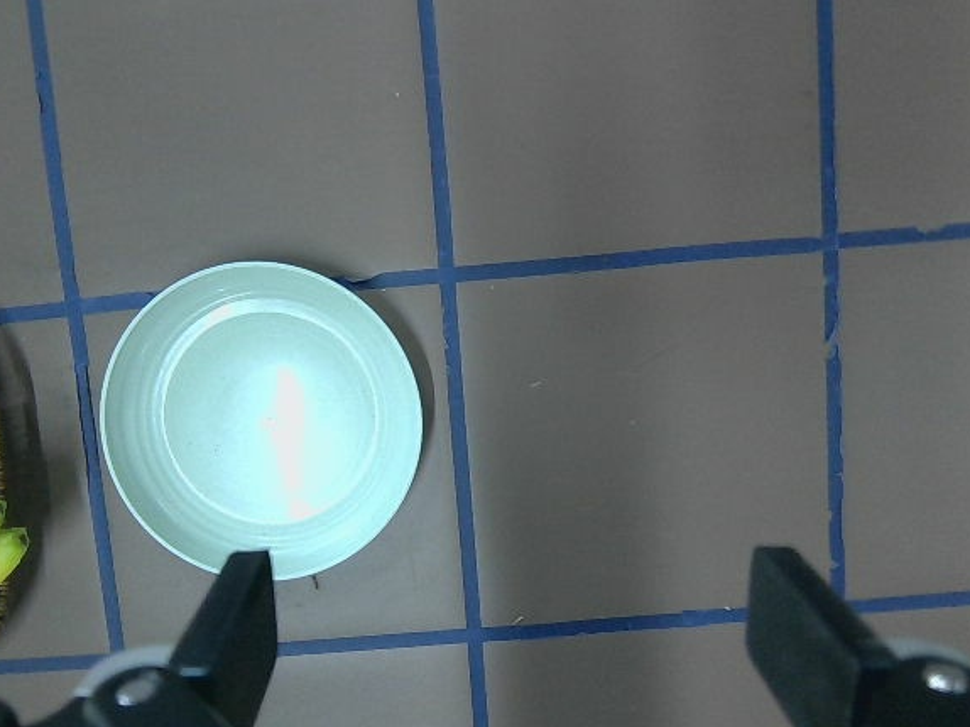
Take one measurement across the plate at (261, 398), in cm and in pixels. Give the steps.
Real size ≈ 19.7 cm
Edges: (101, 399), (420, 437)
Apparent size = √((420 - 101)² + (437 - 399)²) = 321 px
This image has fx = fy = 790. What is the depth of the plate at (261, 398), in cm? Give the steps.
Depth = focal length × real size / apparent size = 790 × 19.7 / 321 = 48.5 cm
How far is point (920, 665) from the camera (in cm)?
10.4
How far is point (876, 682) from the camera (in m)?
0.106
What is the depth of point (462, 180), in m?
0.488
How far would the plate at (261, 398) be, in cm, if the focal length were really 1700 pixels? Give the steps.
Depth = focal length × real size / apparent size = 1700 × 19.7 / 321 = 104.3 cm
